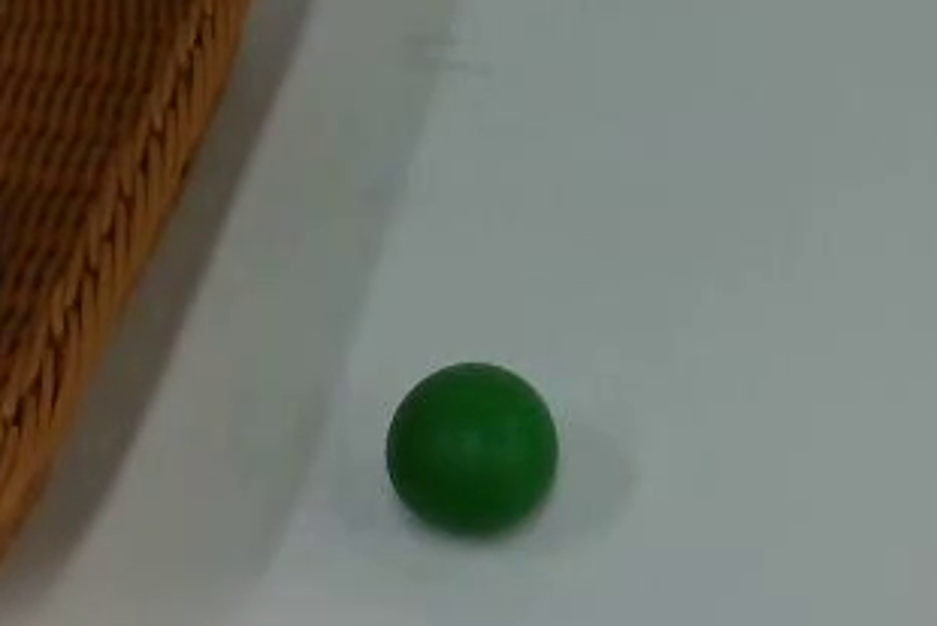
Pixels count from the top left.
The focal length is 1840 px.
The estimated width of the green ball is 43 millimetres.
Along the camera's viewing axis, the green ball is 455 millimetres out.
